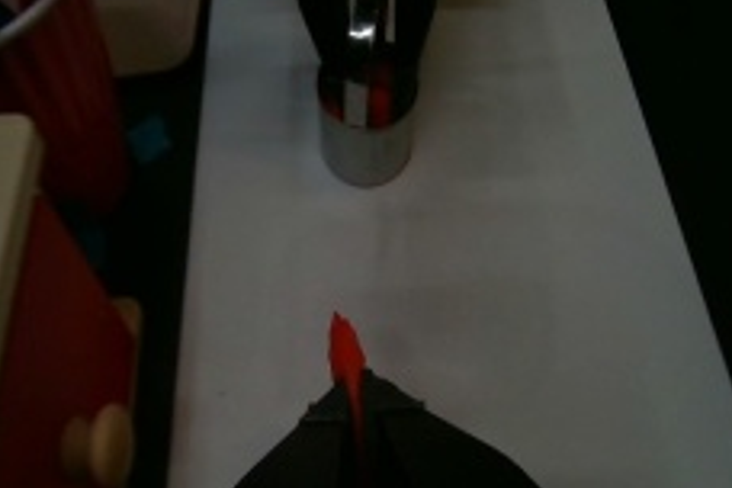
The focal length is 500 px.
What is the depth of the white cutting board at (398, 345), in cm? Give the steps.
Physical size ~ 27.9 cm
Edges: (181, 345), (714, 345)
Size in the image = 714 - 181 = 533 px
Depth = focal length * physical size / size in the image = 500 * 27.9 / 533 = 26.2 cm
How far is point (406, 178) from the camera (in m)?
0.302
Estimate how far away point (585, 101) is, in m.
0.322
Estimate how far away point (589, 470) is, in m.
0.236
